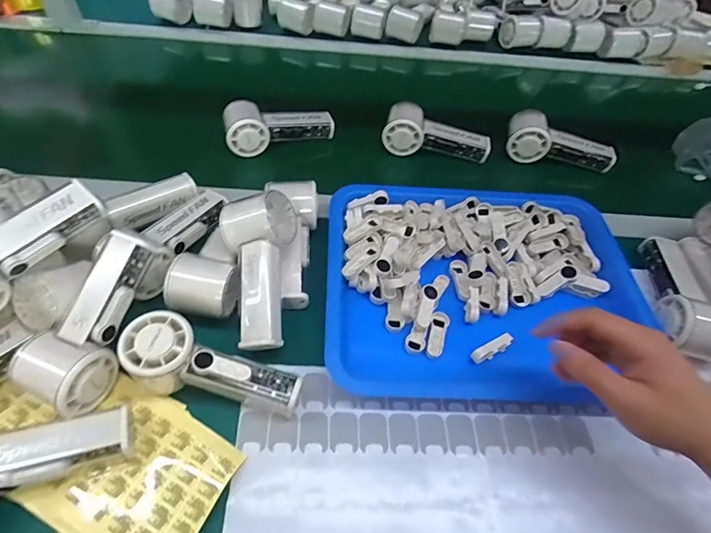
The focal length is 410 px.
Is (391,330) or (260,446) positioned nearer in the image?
(260,446)

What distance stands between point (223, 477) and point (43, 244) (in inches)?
9.81

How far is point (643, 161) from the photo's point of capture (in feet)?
2.236

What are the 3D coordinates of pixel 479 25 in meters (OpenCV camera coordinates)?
(0.239, -0.469, 0.810)

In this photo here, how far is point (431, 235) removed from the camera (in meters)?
0.467

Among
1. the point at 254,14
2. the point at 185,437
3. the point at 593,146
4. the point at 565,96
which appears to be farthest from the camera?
the point at 565,96

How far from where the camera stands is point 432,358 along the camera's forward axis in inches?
15.84

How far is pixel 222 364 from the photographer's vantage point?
0.336m

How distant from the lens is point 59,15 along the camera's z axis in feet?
2.402

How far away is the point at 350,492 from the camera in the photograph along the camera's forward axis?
338 mm

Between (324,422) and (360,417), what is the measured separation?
0.033 metres

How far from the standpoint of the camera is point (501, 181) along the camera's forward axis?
0.674 meters

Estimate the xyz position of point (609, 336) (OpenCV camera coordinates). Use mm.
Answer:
(183, 50, 304)

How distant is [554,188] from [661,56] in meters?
0.497

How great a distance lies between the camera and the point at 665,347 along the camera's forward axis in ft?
0.971

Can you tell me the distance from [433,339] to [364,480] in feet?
0.486

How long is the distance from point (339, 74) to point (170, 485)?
2.588ft

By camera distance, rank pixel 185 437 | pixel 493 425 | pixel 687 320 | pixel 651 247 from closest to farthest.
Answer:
pixel 185 437 < pixel 493 425 < pixel 687 320 < pixel 651 247

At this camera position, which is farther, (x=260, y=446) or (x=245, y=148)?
(x=245, y=148)

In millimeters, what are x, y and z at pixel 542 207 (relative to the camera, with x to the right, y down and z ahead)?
(230, -73, 519)

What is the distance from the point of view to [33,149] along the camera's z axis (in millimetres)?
1378

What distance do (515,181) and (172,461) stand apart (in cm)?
60.7
